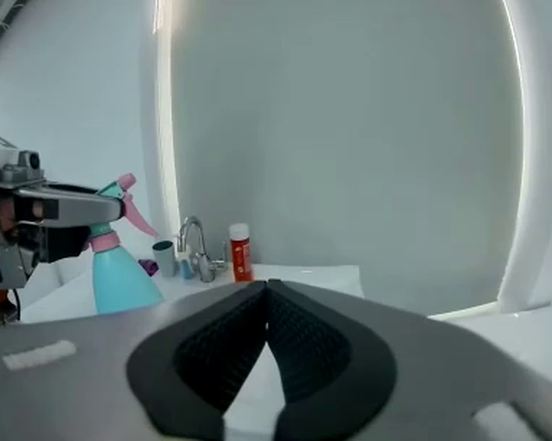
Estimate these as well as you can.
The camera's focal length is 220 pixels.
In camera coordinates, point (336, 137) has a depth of 72 centimeters.
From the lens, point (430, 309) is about 90 centimeters away.
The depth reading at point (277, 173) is 80 centimeters.
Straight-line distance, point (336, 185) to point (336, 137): 17 centimeters.
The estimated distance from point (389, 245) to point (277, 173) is 53 centimeters.
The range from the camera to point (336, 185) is 78 centimeters.
